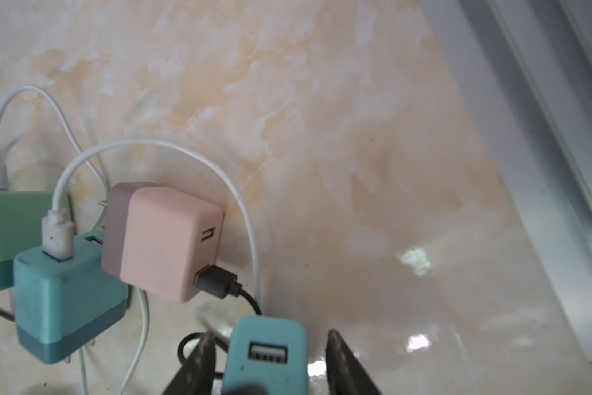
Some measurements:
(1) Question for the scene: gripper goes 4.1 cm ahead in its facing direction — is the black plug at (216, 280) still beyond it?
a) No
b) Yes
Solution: a)
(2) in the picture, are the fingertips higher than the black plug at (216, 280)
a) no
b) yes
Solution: a)
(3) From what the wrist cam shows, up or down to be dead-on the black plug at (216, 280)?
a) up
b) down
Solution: a)
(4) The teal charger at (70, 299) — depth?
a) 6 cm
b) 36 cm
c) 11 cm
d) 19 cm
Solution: c)
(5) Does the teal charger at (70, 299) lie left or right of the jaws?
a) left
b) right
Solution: a)
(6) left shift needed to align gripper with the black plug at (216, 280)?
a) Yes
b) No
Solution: a)
